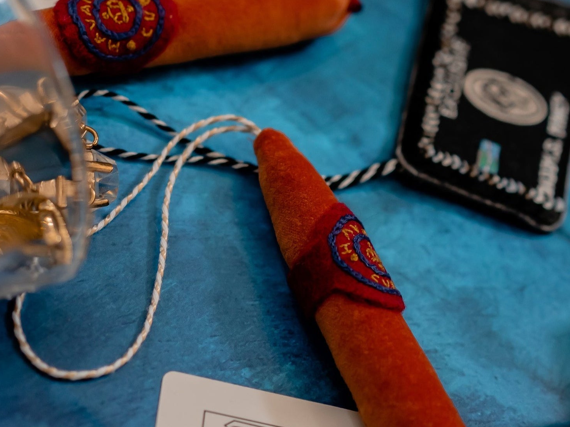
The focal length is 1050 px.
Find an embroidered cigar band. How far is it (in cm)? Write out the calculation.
Pixel: (116, 26)
Endpoints: (60, 29), (175, 24)
Span in pixels = sqrt((175 - 60)**2 + (29 - 24)**2) = 115 px
Real span ~ 3.4 cm
Depth = focal length * real span / span in pixels = 1050 * 3.4 / 115 = 31.0 cm
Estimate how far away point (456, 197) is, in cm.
34.2
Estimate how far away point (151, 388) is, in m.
0.283
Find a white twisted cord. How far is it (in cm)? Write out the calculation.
Pixel: (162, 248)
Endpoints: (53, 377), (226, 114)
Span in pixels = sqrt((226 - 53)**2 + (377 - 114)**2) = 315 px
Real span ~ 8.8 cm
Depth = focal length * real span / span in pixels = 1050 * 8.8 / 315 = 29.3 cm
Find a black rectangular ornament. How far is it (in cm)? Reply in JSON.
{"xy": [498, 98], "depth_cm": 36.7}
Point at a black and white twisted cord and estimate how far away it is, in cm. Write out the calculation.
Pixel: (221, 157)
Endpoints: (78, 98), (387, 176)
Span in pixels = sqrt((387 - 78)**2 + (176 - 98)**2) = 319 px
Real span ~ 9.8 cm
Depth = focal length * real span / span in pixels = 1050 * 9.8 / 319 = 32.3 cm
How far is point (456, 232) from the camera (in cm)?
34.2
